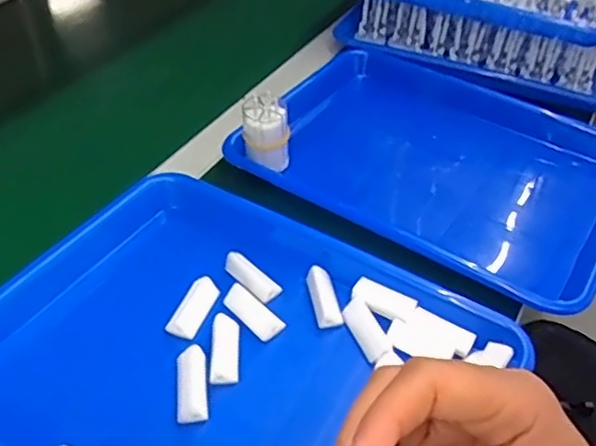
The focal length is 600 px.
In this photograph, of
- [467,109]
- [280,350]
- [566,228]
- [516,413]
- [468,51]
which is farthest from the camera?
[468,51]

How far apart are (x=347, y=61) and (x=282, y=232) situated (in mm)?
288

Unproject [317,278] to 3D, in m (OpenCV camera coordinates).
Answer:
(0.014, 0.041, 0.444)

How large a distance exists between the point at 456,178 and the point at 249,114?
0.659 ft

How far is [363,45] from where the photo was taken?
694 millimetres

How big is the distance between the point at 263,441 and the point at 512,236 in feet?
0.900

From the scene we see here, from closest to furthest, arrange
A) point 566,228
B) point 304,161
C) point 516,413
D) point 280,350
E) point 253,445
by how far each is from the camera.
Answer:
point 516,413 < point 253,445 < point 280,350 < point 566,228 < point 304,161

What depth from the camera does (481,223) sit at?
52.1cm

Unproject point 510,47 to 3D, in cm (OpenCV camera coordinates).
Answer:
(24.0, -19.9, 67.1)

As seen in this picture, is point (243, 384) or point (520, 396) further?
point (243, 384)

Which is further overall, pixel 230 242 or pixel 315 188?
pixel 315 188

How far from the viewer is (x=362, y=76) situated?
683 millimetres

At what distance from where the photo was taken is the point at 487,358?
1.303 ft

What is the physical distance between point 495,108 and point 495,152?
0.155ft

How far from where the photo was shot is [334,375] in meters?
0.399

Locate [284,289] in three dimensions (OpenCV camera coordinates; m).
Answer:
(-0.010, 0.050, 0.449)

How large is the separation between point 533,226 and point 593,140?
13.7cm

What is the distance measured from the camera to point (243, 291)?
43.9 cm

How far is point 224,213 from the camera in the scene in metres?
0.494

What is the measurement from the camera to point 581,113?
64.8cm

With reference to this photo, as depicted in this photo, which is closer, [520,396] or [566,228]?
[520,396]

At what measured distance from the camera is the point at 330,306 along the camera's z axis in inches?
17.08

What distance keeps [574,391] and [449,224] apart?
289mm
